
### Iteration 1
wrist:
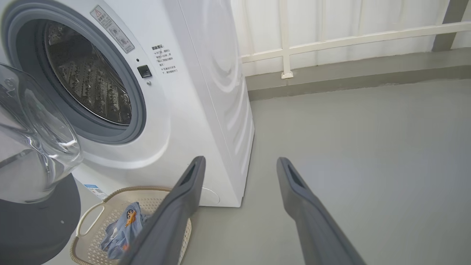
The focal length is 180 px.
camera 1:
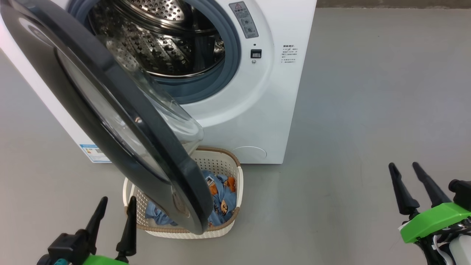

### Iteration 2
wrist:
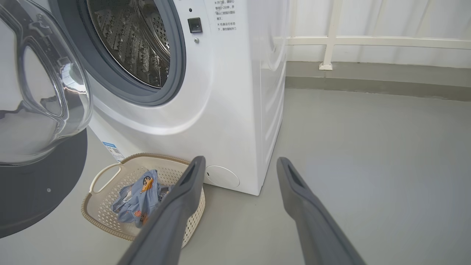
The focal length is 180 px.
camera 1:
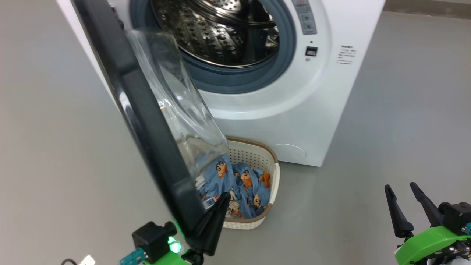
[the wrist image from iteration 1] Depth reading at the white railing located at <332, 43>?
The white railing located at <332, 43> sits about 0.974 m away.

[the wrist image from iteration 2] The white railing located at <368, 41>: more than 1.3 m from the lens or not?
No

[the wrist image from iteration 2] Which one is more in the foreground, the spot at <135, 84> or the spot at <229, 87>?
The spot at <229, 87>, I think.

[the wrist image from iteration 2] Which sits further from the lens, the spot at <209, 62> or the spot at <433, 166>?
The farther one is the spot at <433, 166>.

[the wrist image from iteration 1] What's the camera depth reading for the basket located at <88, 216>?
Roughly 0.505 m.

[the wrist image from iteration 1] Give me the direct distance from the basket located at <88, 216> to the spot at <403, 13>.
approx 1.508 m

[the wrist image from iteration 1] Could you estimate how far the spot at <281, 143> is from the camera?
That's 0.775 m.

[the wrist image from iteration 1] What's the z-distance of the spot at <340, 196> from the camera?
0.533 m.

